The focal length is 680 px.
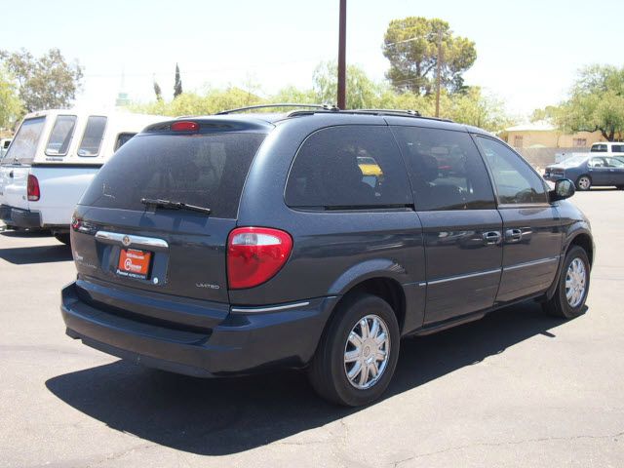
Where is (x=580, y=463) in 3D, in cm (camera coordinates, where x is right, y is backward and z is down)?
(137, -345, 117)

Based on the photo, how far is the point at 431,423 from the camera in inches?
154

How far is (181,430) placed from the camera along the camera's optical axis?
378 centimetres

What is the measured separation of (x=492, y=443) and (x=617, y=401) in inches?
46.1

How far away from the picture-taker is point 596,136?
223 feet

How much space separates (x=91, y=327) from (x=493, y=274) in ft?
9.50

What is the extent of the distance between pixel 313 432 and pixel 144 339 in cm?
107

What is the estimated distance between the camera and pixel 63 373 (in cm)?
468

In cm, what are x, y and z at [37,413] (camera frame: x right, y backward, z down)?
(-161, -396, 105)

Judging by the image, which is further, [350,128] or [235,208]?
[350,128]

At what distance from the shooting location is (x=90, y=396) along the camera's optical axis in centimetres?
427

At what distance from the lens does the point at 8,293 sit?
7.21m

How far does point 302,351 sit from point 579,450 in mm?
1565

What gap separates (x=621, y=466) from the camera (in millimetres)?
3426

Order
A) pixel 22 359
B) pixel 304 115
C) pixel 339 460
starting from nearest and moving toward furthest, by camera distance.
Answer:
pixel 339 460
pixel 304 115
pixel 22 359

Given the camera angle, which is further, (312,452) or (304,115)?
(304,115)

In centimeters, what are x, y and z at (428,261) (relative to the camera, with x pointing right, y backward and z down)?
(77, -446, 18)

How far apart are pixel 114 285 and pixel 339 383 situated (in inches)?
58.0

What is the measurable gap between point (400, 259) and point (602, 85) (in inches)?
2261

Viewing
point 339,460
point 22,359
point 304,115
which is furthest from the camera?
point 22,359

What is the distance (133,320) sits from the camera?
394 cm

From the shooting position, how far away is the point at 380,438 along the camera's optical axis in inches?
146

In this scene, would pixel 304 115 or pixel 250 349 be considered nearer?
pixel 250 349
